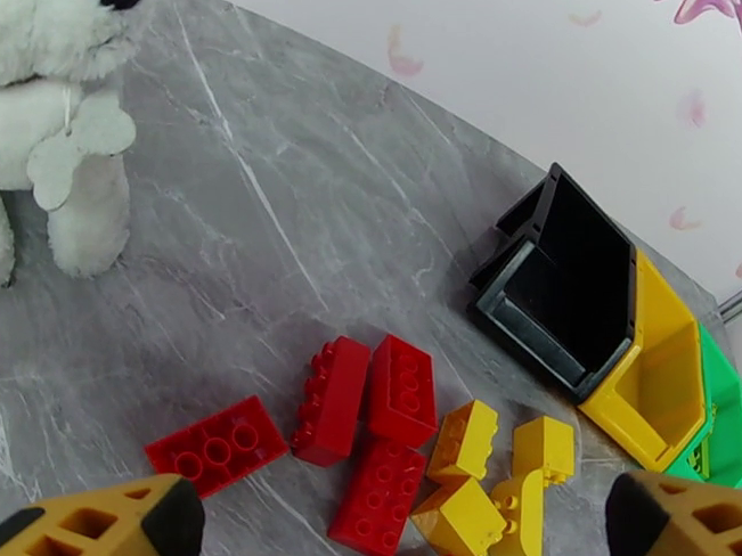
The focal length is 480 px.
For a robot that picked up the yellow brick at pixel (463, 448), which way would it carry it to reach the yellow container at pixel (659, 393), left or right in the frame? Right
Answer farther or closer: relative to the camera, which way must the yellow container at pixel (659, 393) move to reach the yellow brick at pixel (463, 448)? Closer
